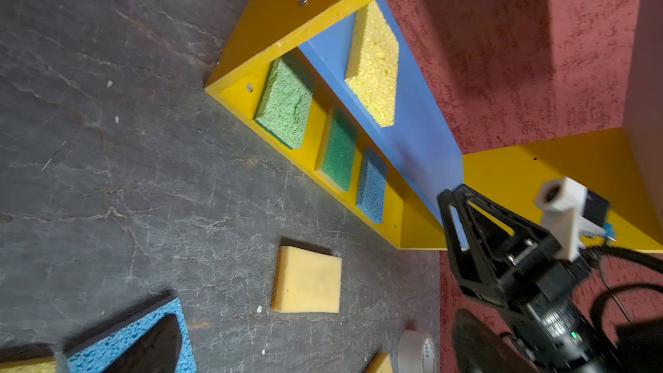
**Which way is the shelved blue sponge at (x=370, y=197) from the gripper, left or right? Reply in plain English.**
The answer is right.

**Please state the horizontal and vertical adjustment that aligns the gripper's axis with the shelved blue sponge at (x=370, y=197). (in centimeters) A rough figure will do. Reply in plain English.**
Shift 11 cm to the right and 19 cm down.

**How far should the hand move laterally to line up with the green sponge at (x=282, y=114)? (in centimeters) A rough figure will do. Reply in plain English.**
My estimate is 4 cm to the left.

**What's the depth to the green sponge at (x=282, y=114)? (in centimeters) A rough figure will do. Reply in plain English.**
Close to 36 cm.

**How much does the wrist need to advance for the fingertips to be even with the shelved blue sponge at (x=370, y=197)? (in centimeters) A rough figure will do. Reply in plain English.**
38 cm in the pointing direction.

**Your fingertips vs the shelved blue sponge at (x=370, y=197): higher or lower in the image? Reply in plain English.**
In the image, the fingertips appear lower than the shelved blue sponge at (x=370, y=197).

